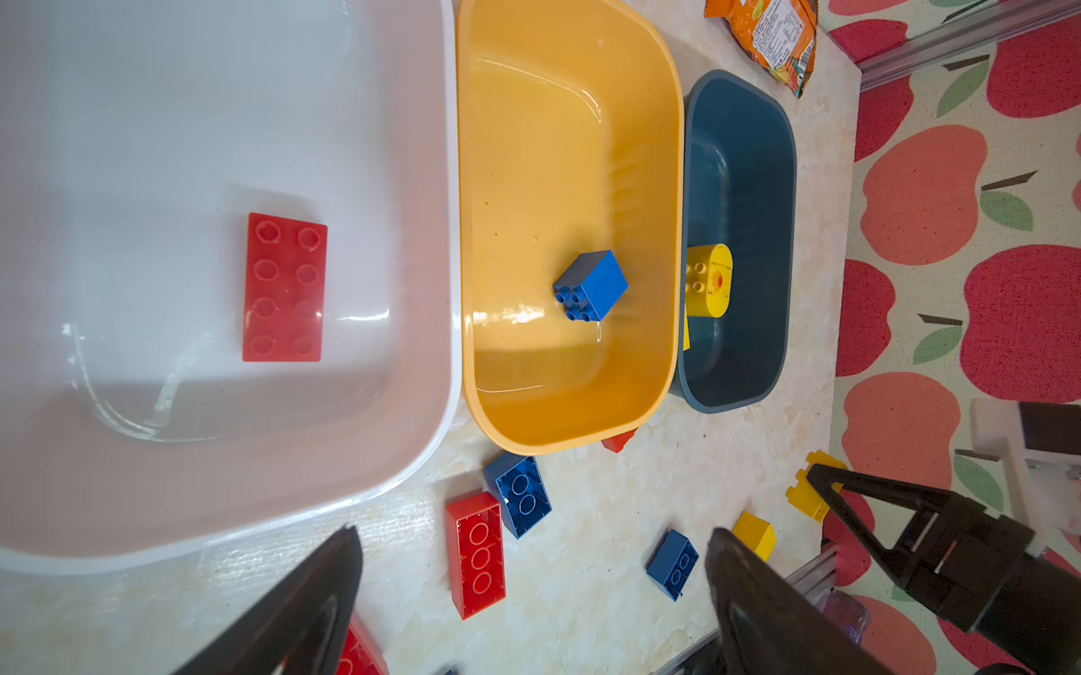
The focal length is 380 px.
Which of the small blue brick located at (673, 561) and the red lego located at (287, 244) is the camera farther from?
the small blue brick

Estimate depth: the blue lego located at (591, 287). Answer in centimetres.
26.5 centimetres

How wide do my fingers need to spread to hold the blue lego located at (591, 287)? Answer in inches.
2.0 inches

